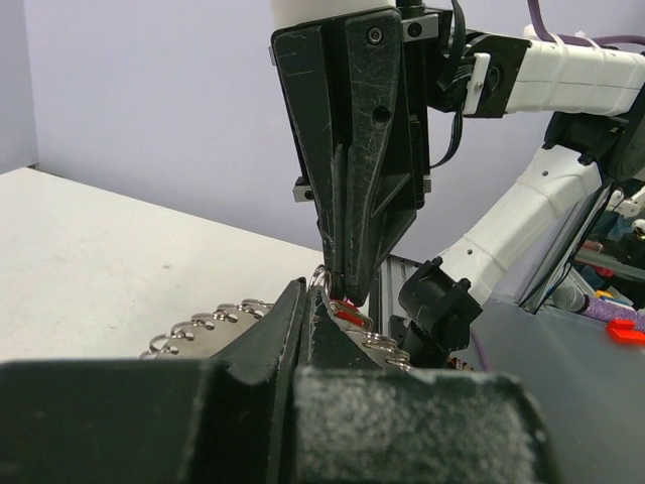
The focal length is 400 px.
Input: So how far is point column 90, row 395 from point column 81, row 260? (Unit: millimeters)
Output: About 621 mm.
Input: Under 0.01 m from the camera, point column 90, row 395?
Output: no
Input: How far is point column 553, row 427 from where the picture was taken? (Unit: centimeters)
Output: 51.0 cm.
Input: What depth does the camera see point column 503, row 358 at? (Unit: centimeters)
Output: I'd say 61.0 cm.
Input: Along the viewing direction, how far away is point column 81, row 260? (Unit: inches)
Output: Somewhere near 22.1 in.
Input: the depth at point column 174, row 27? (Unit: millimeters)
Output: Roughly 672 mm from the viewpoint.
